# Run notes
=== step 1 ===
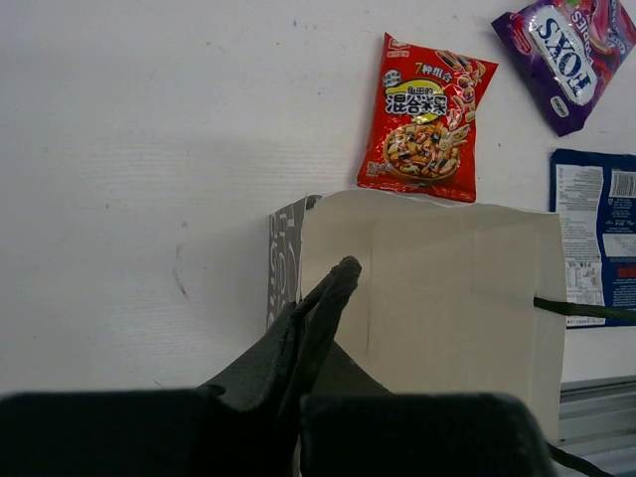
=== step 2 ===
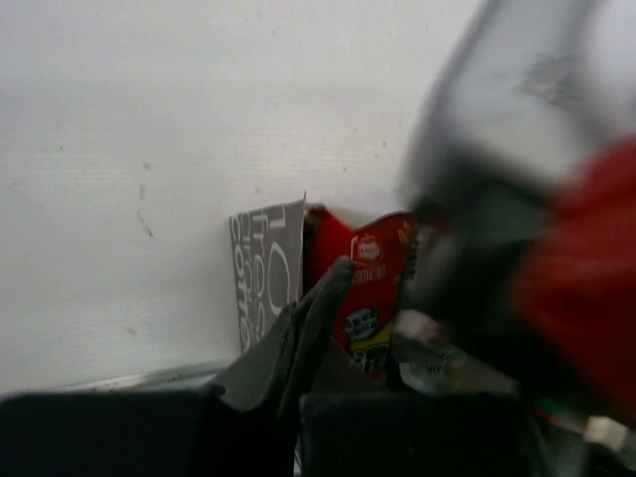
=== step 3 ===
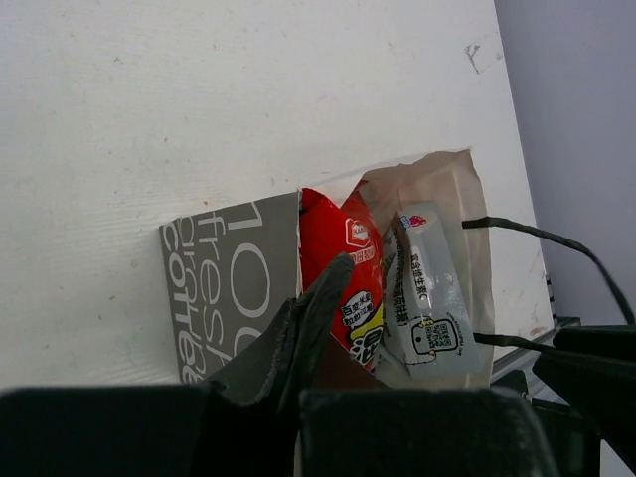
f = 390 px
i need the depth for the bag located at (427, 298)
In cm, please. Looks like 18.9 cm.
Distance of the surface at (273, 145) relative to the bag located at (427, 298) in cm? They're about 24.4 cm apart.
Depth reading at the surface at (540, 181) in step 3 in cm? It's about 67.2 cm away.
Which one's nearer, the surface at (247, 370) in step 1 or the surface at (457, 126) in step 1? The surface at (247, 370) in step 1 is nearer.
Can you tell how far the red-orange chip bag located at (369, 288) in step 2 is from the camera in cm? 17.0 cm.
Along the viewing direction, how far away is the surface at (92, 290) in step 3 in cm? 28.0 cm or so.
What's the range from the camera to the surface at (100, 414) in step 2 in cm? Roughly 3.3 cm from the viewpoint.
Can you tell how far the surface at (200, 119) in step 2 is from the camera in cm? I'd say 32.8 cm.
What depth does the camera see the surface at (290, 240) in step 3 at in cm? About 14.3 cm.
